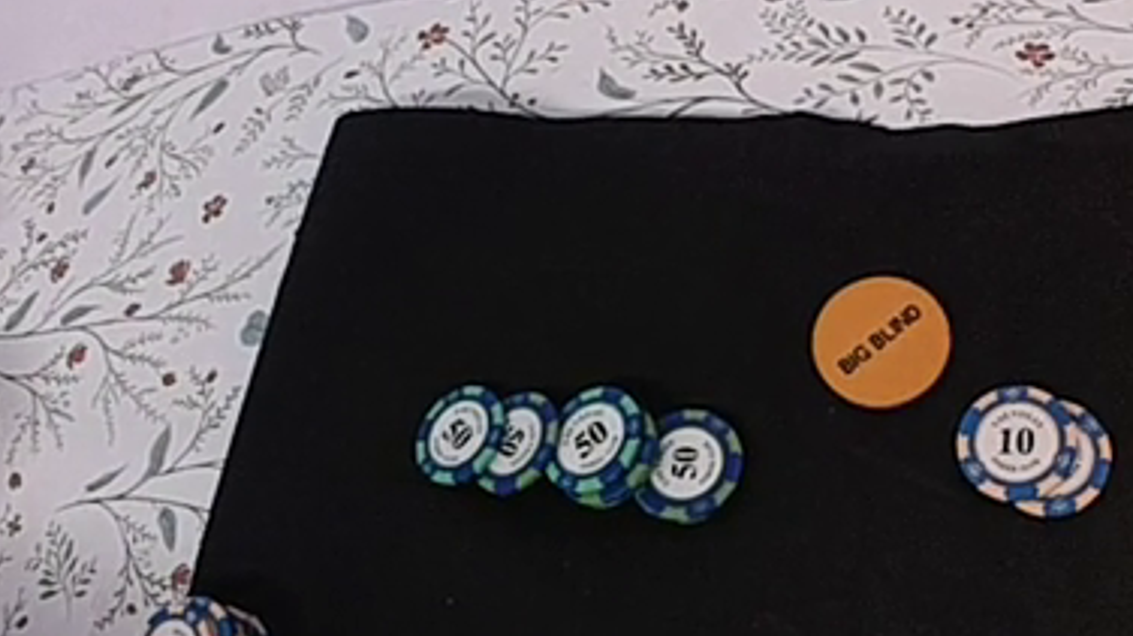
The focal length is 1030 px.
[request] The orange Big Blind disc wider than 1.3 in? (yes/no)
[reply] yes
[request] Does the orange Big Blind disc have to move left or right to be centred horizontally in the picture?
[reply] left
